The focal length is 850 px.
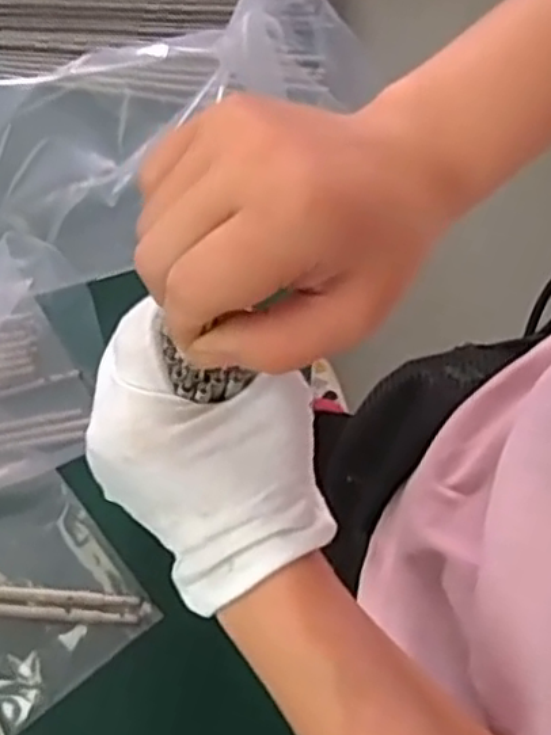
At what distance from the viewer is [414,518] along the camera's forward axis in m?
0.41

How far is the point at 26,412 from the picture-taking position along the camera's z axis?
52.9 centimetres

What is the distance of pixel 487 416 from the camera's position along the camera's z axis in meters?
0.43

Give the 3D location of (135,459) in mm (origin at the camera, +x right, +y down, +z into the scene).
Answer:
(-51, 32, 296)

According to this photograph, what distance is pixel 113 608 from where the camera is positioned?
494mm

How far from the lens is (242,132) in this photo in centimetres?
25.0

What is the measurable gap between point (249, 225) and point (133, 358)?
0.08 m

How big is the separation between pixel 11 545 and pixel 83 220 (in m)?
0.21

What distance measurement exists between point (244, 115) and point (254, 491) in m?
0.13

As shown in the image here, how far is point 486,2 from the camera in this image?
1751 millimetres

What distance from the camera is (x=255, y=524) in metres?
0.30

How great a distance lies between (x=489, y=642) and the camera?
0.35 meters

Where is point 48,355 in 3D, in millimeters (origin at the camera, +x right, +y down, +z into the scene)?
(-151, -8, 541)

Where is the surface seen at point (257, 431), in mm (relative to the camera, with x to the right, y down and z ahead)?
(-8, 22, 299)

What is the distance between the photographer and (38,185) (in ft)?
1.88
